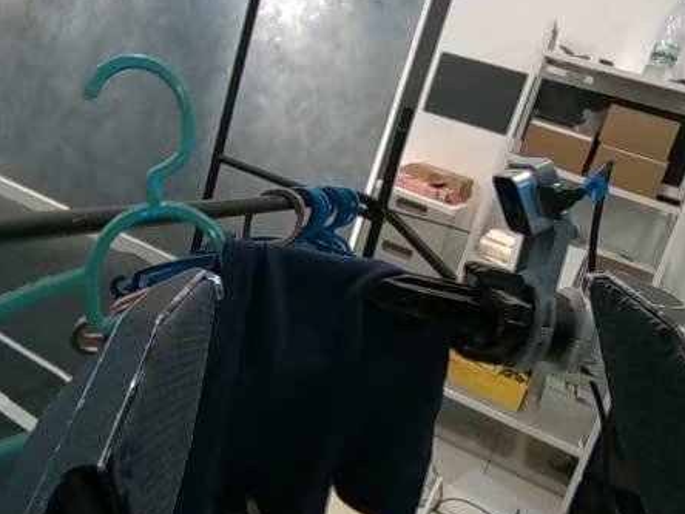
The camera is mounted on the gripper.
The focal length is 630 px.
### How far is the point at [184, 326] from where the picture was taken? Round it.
Approx. 4 in

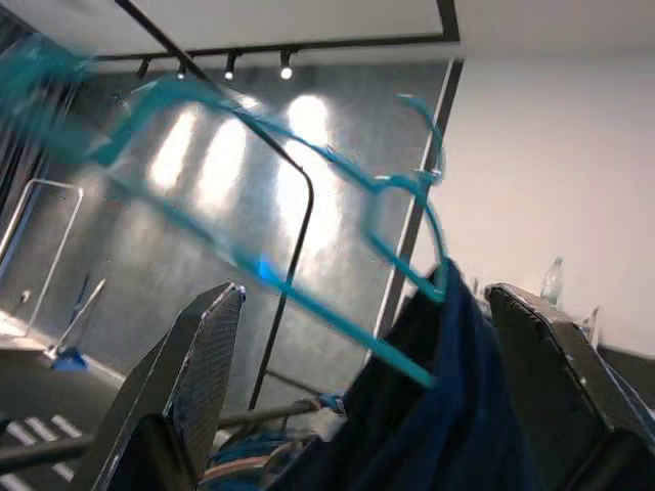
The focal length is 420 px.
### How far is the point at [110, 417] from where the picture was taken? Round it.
Approx. 3 in

